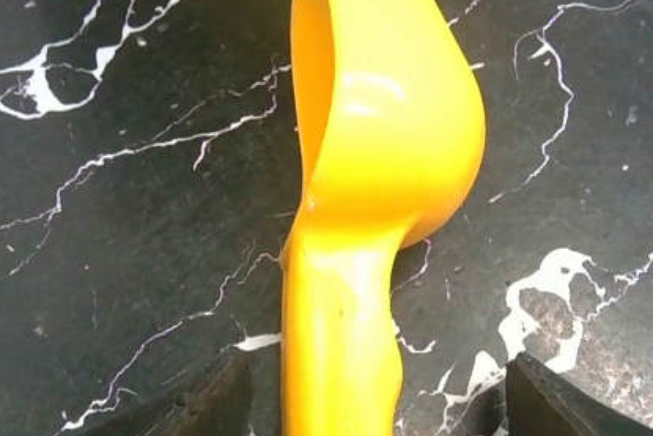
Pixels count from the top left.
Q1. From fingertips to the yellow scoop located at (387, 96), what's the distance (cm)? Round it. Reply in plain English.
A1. The gap between the jaw tips and the yellow scoop located at (387, 96) is about 6 centimeters.

